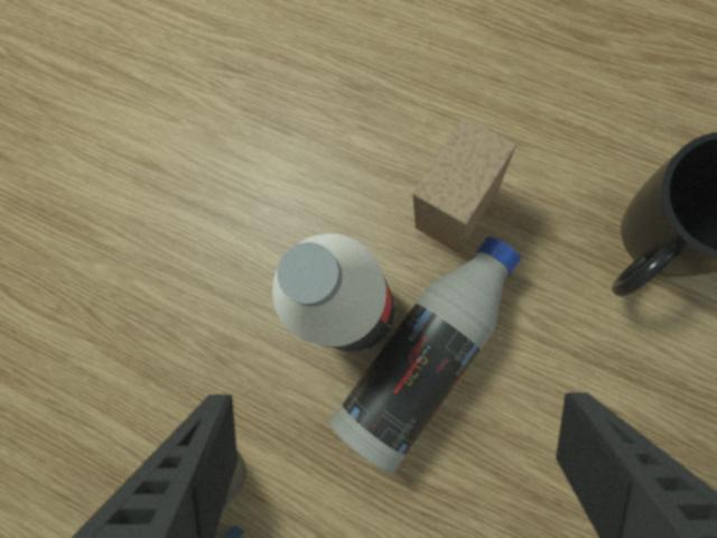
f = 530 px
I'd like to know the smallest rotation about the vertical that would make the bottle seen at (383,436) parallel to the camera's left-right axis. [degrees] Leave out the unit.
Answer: 53
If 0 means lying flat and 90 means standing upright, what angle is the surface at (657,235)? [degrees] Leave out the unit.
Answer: 89
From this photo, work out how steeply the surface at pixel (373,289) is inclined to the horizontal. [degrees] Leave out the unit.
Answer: 60
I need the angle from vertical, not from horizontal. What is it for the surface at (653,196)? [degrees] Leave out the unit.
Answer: 1
